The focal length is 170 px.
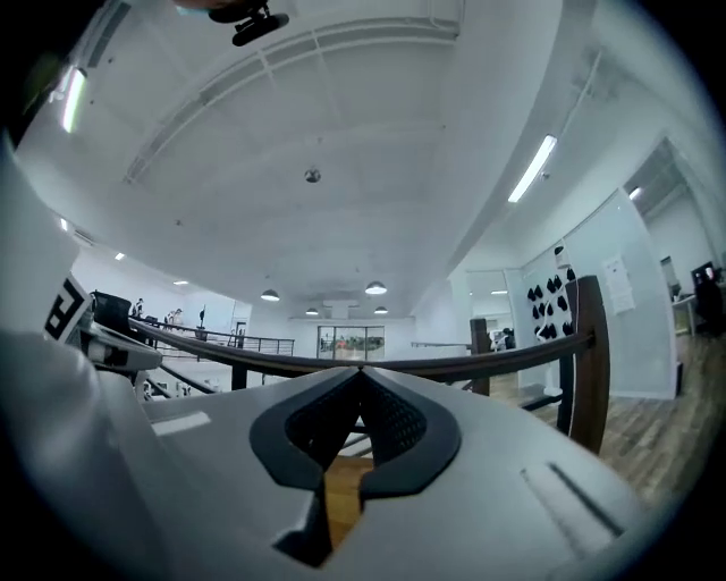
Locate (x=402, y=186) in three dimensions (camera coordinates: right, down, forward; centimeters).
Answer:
(65.1, -166.8, 266.2)

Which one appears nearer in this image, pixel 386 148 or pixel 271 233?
pixel 386 148

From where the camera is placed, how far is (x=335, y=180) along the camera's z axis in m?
2.560

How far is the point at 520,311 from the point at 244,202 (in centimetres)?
585.4

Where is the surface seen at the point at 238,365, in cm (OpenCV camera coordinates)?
(-51.8, 34.0, 57.4)

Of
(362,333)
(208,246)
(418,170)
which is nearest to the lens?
(418,170)

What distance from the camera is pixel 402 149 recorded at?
2.030 m

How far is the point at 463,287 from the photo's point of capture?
2896 mm

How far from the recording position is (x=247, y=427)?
3.8 cm

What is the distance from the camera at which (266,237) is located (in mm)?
3786

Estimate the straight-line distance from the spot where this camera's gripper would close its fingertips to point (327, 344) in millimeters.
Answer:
6665

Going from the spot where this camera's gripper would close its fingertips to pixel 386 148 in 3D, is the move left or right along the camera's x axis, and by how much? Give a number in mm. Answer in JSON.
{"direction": "right", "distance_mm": 318}

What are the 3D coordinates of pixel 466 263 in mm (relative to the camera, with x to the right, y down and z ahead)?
(1990, -390, 3011)

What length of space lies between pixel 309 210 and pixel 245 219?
1509mm

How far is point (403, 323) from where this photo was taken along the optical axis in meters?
5.862

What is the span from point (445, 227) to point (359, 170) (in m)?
1.579

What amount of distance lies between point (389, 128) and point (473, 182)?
4.367 ft

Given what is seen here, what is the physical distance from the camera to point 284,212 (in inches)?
123.42

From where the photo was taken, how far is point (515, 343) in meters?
2.531

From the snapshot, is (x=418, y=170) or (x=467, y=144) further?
(x=418, y=170)

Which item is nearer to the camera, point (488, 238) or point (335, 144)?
point (335, 144)

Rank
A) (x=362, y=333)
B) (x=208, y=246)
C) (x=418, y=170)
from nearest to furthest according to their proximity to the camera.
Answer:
(x=418, y=170) < (x=208, y=246) < (x=362, y=333)

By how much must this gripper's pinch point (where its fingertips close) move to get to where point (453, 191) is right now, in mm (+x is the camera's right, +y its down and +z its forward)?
(1109, -1201, 1717)

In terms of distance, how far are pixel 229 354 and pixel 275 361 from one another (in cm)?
24.5

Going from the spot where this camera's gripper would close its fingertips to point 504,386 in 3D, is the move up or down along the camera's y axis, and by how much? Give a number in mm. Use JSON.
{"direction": "down", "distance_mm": 1931}

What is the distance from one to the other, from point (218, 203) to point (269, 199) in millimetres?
1190

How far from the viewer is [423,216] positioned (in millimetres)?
3295
